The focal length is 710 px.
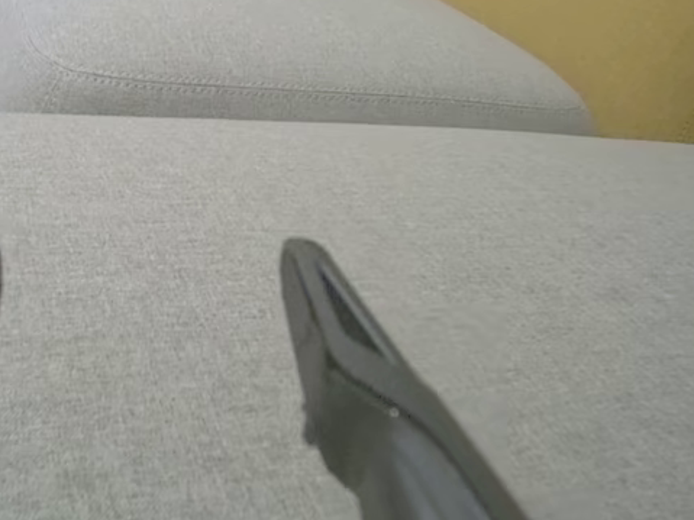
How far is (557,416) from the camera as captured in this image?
226mm

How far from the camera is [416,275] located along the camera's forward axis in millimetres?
267

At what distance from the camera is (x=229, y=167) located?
311mm

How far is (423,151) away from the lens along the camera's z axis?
1.294ft

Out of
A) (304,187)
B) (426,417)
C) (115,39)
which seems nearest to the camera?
(426,417)

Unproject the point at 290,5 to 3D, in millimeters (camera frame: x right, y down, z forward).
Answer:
(-49, -235, 651)

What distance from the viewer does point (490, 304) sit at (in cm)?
26.5

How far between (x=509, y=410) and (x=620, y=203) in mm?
204

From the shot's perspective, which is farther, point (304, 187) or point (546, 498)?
point (304, 187)

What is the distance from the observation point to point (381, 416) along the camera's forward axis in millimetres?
79

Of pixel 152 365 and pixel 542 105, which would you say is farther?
pixel 542 105

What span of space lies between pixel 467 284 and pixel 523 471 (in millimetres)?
82

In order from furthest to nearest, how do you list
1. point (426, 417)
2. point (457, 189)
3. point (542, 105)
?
point (542, 105)
point (457, 189)
point (426, 417)

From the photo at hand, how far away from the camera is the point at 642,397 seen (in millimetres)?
247

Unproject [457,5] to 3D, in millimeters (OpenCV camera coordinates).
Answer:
(139, -331, 969)

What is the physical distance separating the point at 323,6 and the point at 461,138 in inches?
11.41

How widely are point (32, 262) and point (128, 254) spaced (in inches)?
1.27

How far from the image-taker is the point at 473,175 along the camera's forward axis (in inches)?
14.65

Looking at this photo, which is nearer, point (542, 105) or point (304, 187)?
point (304, 187)

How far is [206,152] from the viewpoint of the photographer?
0.323 meters

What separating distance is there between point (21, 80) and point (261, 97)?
18.8 centimetres

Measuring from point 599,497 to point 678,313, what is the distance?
0.116 m

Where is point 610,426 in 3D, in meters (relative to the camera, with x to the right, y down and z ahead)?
(0.071, 0.046, 0.230)
